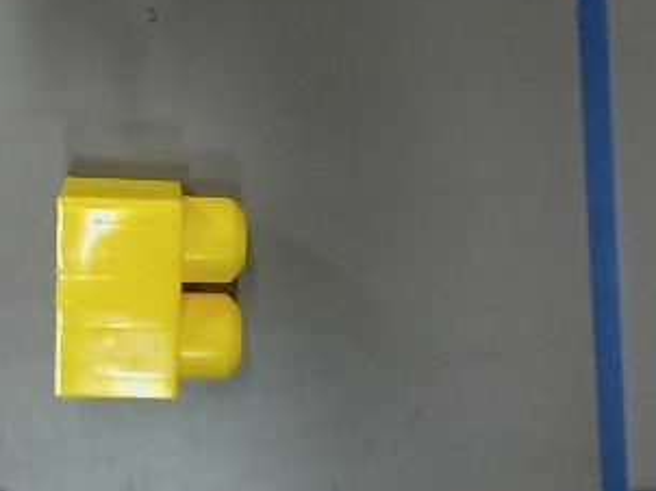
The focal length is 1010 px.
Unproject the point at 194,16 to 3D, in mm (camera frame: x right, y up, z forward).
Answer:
(-42, 72, 310)

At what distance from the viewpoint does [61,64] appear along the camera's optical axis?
308 mm

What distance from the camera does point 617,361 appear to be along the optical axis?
36.4 cm

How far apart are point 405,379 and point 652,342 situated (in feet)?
0.286

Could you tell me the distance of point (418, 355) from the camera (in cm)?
35.3

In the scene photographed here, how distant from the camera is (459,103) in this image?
1.083 feet

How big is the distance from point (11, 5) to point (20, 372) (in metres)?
0.121

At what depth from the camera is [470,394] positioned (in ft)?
1.179

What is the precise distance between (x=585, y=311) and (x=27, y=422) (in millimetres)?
193

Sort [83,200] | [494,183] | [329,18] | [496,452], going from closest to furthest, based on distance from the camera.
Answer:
1. [83,200]
2. [329,18]
3. [494,183]
4. [496,452]

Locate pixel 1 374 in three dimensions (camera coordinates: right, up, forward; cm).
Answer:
(-10.9, -4.3, 33.4)

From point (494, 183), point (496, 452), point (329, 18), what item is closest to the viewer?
point (329, 18)

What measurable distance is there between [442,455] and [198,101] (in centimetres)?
15.0

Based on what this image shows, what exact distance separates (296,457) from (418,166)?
0.109 m

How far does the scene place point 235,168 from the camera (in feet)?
1.068

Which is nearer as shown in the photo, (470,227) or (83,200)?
(83,200)

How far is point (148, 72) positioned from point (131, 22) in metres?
0.017

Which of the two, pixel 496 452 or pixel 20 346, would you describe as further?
pixel 496 452

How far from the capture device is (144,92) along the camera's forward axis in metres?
0.314

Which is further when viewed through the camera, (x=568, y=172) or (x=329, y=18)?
(x=568, y=172)

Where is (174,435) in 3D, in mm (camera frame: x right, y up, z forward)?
(-52, -65, 348)

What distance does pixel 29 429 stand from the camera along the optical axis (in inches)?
13.39

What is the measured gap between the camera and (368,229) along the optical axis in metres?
0.338
